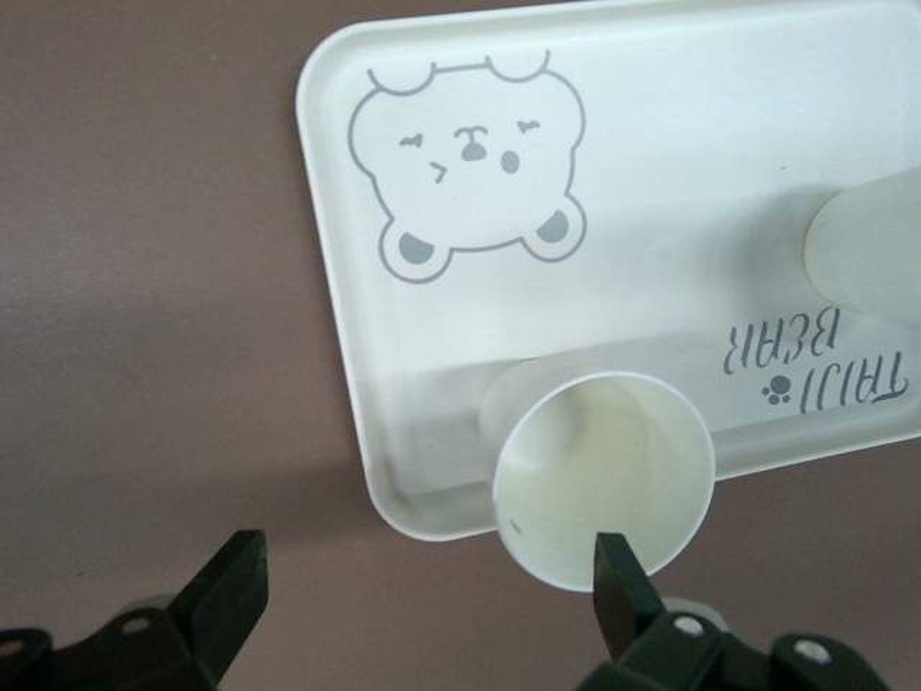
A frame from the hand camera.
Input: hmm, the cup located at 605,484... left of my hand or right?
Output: right
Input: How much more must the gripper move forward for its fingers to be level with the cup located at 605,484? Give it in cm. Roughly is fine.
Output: 8
